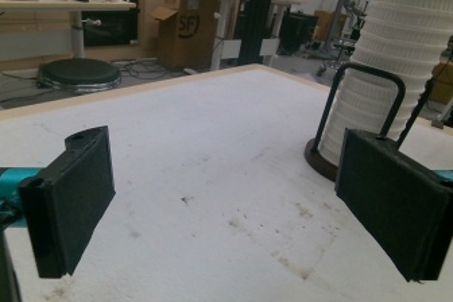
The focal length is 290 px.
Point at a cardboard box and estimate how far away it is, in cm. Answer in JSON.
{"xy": [449, 76], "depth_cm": 267.3}
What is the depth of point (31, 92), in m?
1.864
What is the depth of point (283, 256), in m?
0.233
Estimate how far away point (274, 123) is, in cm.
45.8
